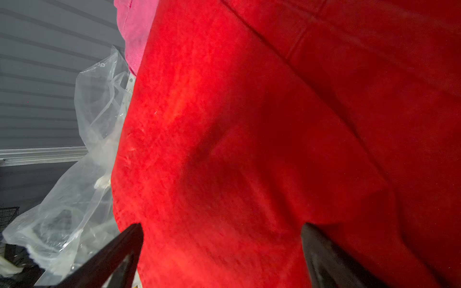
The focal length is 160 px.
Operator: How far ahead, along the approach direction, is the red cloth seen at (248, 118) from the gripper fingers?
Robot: Still 1.3 inches.
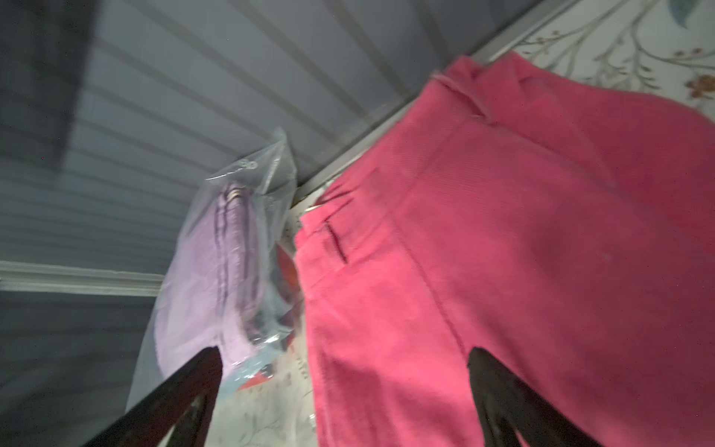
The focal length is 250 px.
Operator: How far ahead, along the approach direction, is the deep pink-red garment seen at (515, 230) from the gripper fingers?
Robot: Still 2.3 inches.
